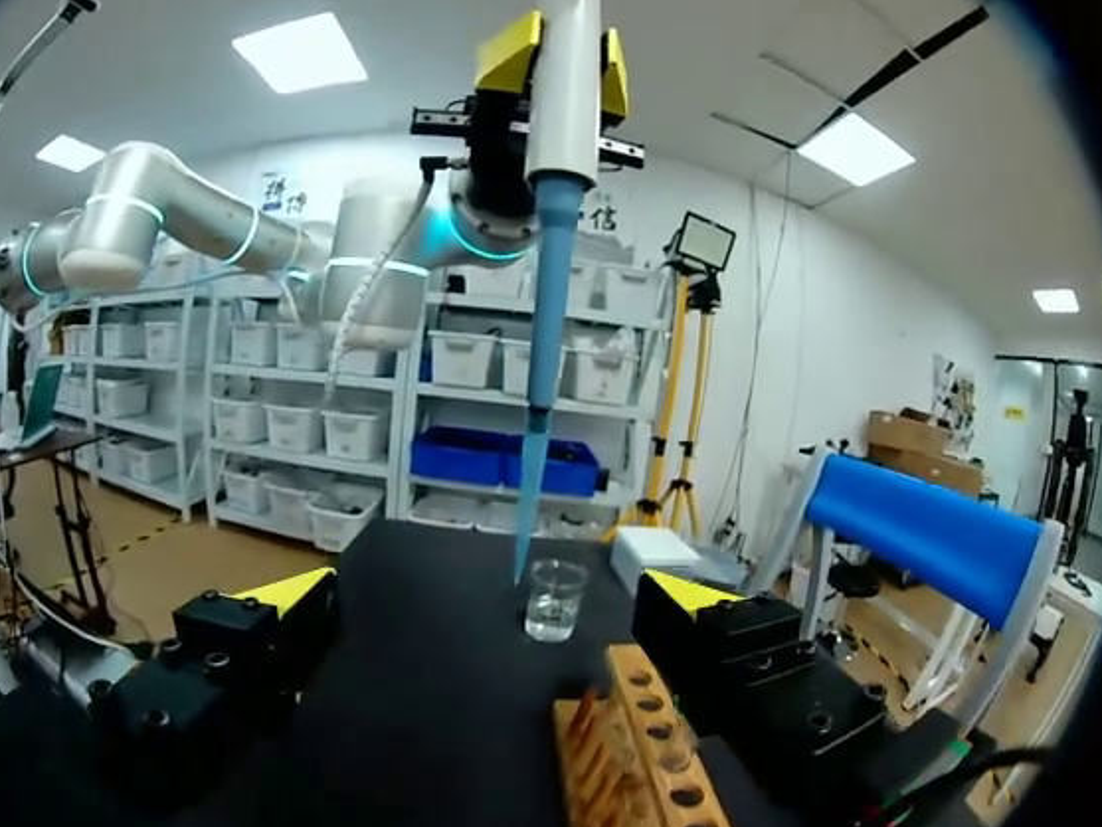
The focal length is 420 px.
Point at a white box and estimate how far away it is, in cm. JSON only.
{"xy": [458, 353], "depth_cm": 179.1}
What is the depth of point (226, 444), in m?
1.946
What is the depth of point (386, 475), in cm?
194.1
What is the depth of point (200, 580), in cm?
150.1
